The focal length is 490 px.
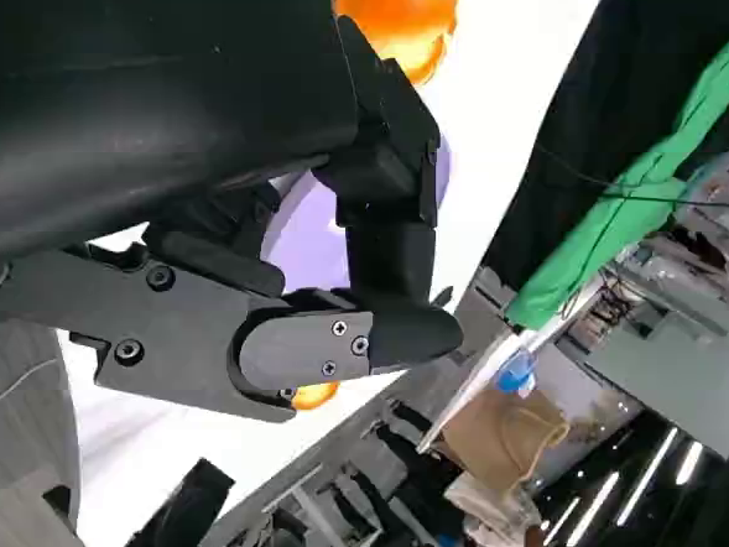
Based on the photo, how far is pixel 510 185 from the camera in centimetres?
62.3

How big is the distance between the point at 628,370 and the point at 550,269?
0.523 meters

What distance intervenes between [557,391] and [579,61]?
4.912 m

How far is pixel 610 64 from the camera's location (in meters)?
0.632

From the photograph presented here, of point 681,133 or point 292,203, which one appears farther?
point 681,133

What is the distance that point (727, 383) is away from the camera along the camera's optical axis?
111.0cm

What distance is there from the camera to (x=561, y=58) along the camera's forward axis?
1.589ft

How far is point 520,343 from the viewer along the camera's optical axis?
1231 mm

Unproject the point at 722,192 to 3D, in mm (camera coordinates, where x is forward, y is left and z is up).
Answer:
(4966, -3699, 841)

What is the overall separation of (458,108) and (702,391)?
3.518ft

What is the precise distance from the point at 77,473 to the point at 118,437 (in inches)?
1.53

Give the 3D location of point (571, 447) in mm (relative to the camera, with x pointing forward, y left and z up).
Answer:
(4951, -2115, -1790)

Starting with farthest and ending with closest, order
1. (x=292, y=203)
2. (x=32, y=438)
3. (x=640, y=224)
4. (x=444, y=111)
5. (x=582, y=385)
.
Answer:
1. (x=582, y=385)
2. (x=32, y=438)
3. (x=640, y=224)
4. (x=444, y=111)
5. (x=292, y=203)

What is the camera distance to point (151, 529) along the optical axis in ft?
0.831

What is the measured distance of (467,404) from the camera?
1.402 metres

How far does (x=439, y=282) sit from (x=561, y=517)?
15.848 ft

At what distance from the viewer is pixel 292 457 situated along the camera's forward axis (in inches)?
28.37

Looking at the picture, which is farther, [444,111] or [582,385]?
[582,385]

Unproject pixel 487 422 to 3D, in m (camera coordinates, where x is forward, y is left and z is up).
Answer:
(1.367, -0.344, -0.421)

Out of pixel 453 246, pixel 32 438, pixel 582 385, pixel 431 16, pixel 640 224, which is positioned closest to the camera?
pixel 431 16

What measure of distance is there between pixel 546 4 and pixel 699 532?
414.9 cm

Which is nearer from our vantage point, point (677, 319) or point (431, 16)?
point (431, 16)

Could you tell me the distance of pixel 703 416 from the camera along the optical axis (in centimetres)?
107.1
